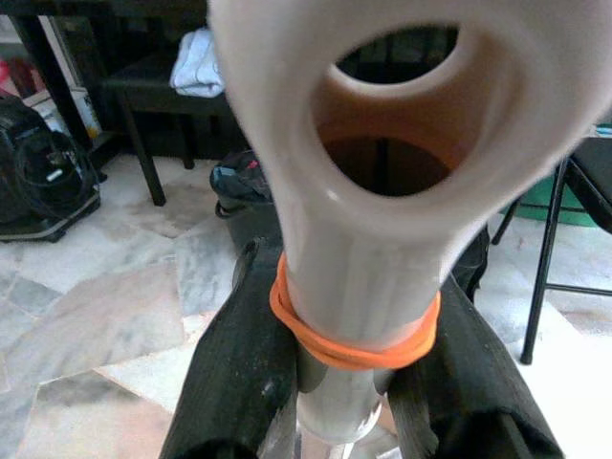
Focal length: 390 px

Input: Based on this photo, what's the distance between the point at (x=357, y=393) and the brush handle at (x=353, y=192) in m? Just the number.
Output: 0.041
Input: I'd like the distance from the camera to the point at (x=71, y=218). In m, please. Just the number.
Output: 1.227
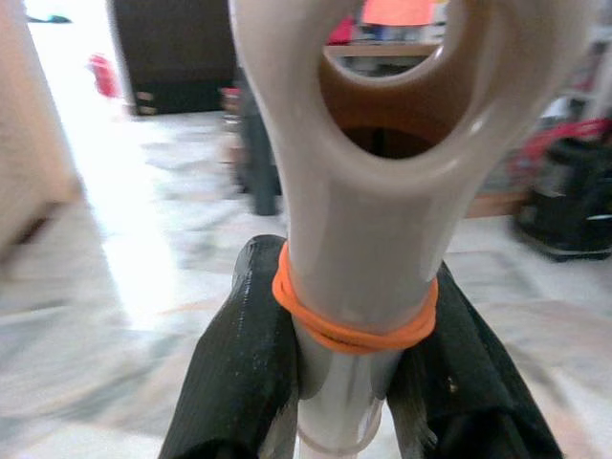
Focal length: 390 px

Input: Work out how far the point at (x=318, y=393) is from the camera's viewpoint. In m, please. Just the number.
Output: 0.073
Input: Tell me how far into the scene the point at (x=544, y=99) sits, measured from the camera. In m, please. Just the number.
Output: 0.053
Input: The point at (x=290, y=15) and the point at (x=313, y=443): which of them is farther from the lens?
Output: point at (x=313, y=443)
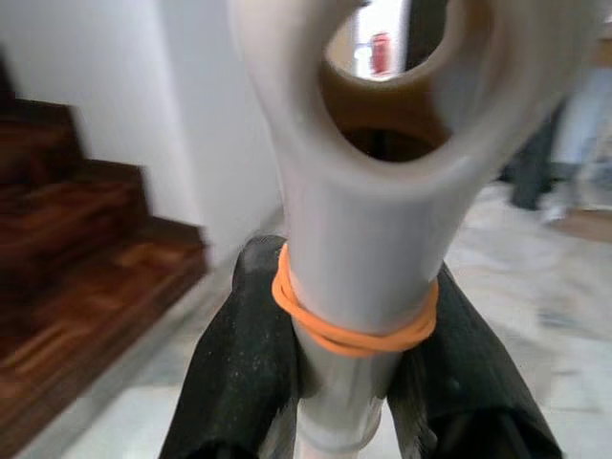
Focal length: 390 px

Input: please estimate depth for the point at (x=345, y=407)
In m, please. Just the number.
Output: 0.075
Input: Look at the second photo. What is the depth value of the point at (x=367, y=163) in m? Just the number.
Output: 0.054
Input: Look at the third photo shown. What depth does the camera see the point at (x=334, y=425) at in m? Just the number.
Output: 0.082
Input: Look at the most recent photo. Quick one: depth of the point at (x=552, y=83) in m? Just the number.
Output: 0.050
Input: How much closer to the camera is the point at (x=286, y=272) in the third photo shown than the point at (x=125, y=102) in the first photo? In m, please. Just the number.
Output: 1.041
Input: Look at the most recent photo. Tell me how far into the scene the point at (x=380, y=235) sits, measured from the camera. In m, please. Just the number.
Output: 0.055
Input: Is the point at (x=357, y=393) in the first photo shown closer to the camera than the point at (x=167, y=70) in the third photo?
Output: yep
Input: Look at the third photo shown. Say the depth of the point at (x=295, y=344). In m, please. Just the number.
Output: 0.064
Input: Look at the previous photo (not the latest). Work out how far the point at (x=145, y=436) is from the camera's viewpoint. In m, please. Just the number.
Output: 0.841
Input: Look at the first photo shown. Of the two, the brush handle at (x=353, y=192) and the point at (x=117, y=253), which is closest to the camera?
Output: brush handle at (x=353, y=192)
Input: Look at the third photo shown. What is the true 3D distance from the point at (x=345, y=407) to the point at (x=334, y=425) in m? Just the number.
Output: 0.010
